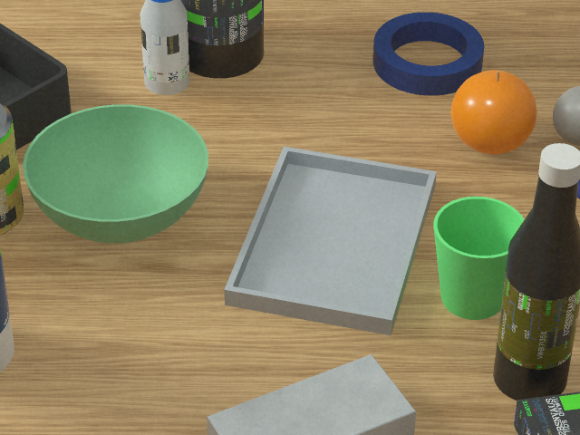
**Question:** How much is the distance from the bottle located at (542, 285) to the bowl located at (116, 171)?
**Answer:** Roughly 0.46 m.

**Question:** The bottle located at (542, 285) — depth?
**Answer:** About 1.26 m.

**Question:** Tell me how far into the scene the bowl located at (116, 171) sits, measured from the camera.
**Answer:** Somewhere near 1.55 m.

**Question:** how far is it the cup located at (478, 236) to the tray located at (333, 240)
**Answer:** Roughly 0.13 m.

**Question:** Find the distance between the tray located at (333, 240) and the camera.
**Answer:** 1.49 m from the camera.

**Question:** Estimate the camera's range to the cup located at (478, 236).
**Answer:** It's 1.43 m away.

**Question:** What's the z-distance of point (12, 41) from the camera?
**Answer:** Approximately 1.64 m.

